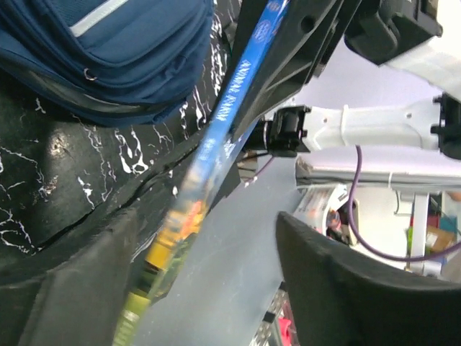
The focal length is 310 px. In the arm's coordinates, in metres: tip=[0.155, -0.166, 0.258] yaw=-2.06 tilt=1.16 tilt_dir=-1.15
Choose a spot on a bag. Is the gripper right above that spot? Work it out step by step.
Bag: pixel (107, 54)
Where the gripper would land: (191, 211)
Gap right in the image: about 0.077 m (as if seen from straight overhead; perspective puts the point's pixel left of the landing spot)
Gap up in the image: about 0.125 m
Image right, in the arm's axes = (cos(yaw), sin(yaw)) = (cos(-2.06), sin(-2.06)) = (-0.470, -0.883)
Image up, in the arm's axes = (-sin(yaw), cos(yaw)) = (0.883, -0.470)
Move = gap right * image right + gap up * image up = 0.077 * (-0.470, -0.883) + 0.125 * (0.883, -0.470) = (0.074, -0.127) m
Goal = tip + move = (0.155, -0.166) + (0.074, -0.127) = (0.229, -0.293) m
Length of the move = sqrt(0.074^2 + (-0.127)^2) = 0.147 m
Lined up (within 0.02 m)? 0.147 >= 0.02, so no
